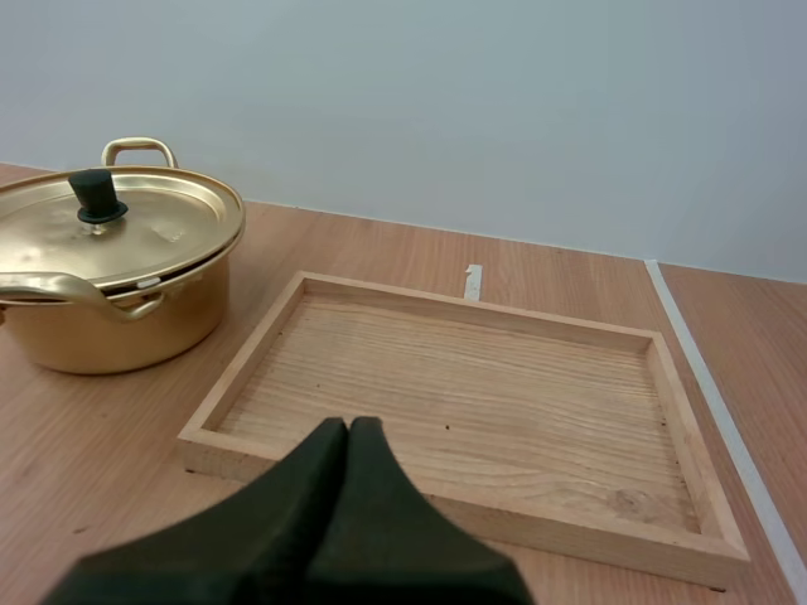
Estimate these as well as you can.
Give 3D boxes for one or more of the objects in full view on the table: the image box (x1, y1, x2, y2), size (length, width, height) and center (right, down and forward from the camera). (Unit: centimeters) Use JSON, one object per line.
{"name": "wooden tray", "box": [179, 274, 748, 587], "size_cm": [25.8, 15.9, 2.4], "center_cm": [3.4, 5.5, 28.6]}

